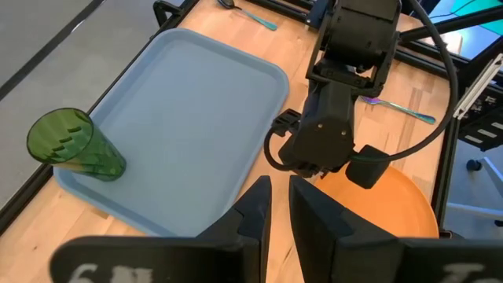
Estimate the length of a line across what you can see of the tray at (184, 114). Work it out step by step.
Actual size ≈ 45.4 cm
Opposite edges: (125, 221), (218, 43)
Size in pixels = sqrt((218 - 125)^2 + (221 - 43)^2) = 201 px
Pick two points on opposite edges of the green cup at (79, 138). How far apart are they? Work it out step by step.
Actual size ≈ 8.5 cm
Opposite edges: (70, 170), (87, 116)
Size in pixels = sqrt((87 - 70)^2 + (170 - 116)^2) = 57 px
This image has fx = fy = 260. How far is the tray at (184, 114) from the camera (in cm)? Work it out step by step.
Distance = focal length * actual size / size in pixels = 260 * 45.4 / 201 = 58.7 cm
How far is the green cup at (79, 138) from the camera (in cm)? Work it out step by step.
Distance = focal length * actual size / size in pixels = 260 * 8.5 / 57 = 38.8 cm
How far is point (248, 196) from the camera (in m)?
0.083
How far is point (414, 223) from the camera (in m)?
0.487
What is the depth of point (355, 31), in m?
0.251
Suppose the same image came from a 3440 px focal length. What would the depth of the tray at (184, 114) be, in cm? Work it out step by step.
Distance = focal length * actual size / size in pixels = 3440 * 45.4 / 201 = 777.0 cm
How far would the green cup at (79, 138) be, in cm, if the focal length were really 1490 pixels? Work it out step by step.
Distance = focal length * actual size / size in pixels = 1490 * 8.5 / 57 = 222.2 cm
